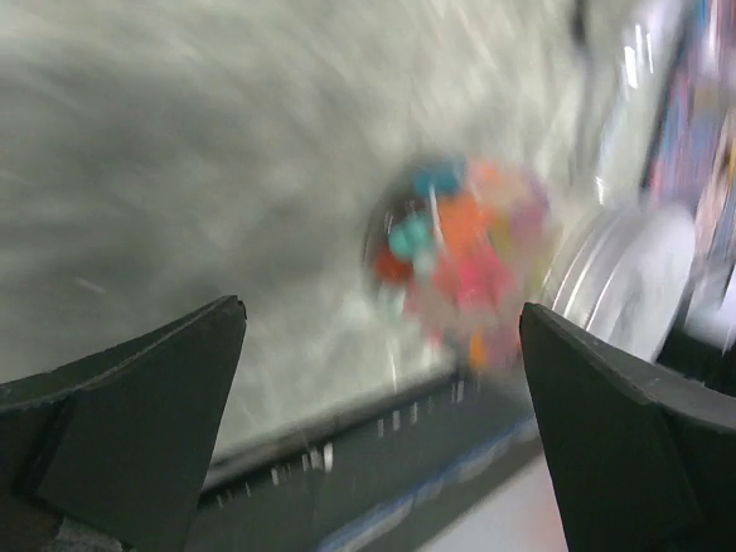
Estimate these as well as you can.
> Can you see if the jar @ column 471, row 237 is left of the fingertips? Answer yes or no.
no
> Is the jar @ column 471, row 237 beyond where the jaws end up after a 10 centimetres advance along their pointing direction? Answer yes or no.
no
